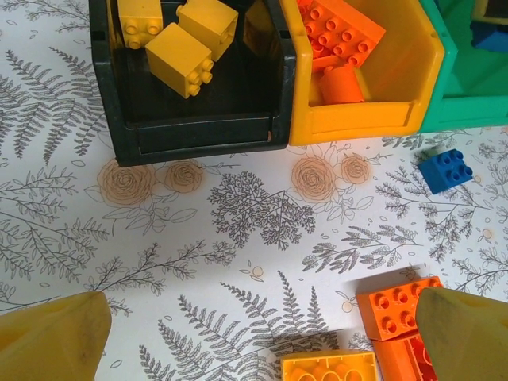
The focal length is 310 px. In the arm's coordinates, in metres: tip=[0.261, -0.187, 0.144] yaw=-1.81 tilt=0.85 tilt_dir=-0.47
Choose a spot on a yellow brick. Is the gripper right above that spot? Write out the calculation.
Yellow brick: pixel (180, 61)
Spot straight below the gripper: (215, 308)
Offset right in the picture ≈ -0.036 m
Offset up in the picture ≈ 0.170 m
Picture right, in the arm's axes = (cos(yaw), sin(yaw)) = (cos(-1.81), sin(-1.81)) = (-0.237, -0.972)
Picture up, in the arm's axes = (-sin(yaw), cos(yaw)) = (0.972, -0.237)
Move = offset right × picture right + offset up × picture up = -0.036 × (-0.237, -0.972) + 0.170 × (0.972, -0.237) = (0.174, -0.005) m
New position = tip + move = (0.261, -0.187) + (0.174, -0.005) = (0.435, -0.192) m
Distance to move = √(0.174² + (-0.005)²) = 0.174 m
Lined up (within 0.02 m)? 0.174 ≥ 0.02, so no
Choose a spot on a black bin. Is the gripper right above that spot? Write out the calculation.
Black bin: pixel (187, 122)
Spot straight below the gripper: (215, 308)
Offset right in the picture ≈ -0.027 m
Offset up in the picture ≈ 0.113 m
Picture right, in the arm's axes = (cos(yaw), sin(yaw)) = (cos(-1.81), sin(-1.81)) = (-0.237, -0.972)
Picture up, in the arm's axes = (-sin(yaw), cos(yaw)) = (0.972, -0.237)
Move = offset right × picture right + offset up × picture up = -0.027 × (-0.237, -0.972) + 0.113 × (0.972, -0.237) = (0.116, -0.001) m
New position = tip + move = (0.261, -0.187) + (0.116, -0.001) = (0.377, -0.188) m
Distance to move = √(0.116² + (-0.001)²) = 0.116 m
Lined up (within 0.02 m)? 0.116 ≥ 0.02, so no
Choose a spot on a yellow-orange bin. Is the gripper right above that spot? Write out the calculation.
Yellow-orange bin: pixel (398, 75)
Spot straight below the gripper: (215, 308)
Offset right in the picture ≈ 0.145 m
Offset up in the picture ≈ 0.183 m
Picture right, in the arm's axes = (cos(yaw), sin(yaw)) = (cos(-1.81), sin(-1.81)) = (-0.237, -0.972)
Picture up, in the arm's axes = (-sin(yaw), cos(yaw)) = (0.972, -0.237)
Move = offset right × picture right + offset up × picture up = 0.145 × (-0.237, -0.972) + 0.183 × (0.972, -0.237) = (0.144, -0.184) m
New position = tip + move = (0.261, -0.187) + (0.144, -0.184) = (0.405, -0.371) m
Distance to move = √(0.144² + (-0.184)²) = 0.234 m
Lined up (within 0.02 m)? 0.234 ≥ 0.02, so no
